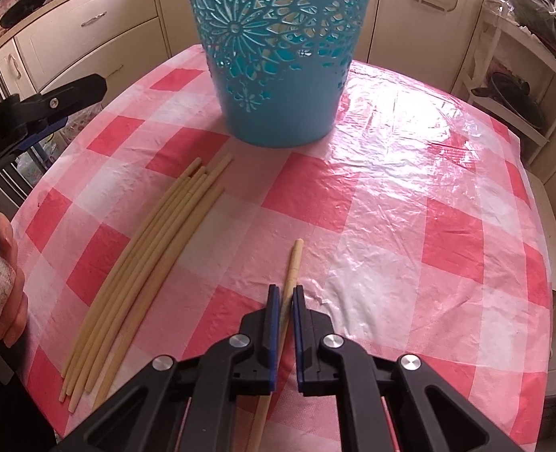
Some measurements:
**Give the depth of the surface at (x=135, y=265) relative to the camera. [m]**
0.135

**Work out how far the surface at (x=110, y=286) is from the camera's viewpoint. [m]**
0.127

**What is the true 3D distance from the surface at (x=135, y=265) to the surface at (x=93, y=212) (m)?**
0.074

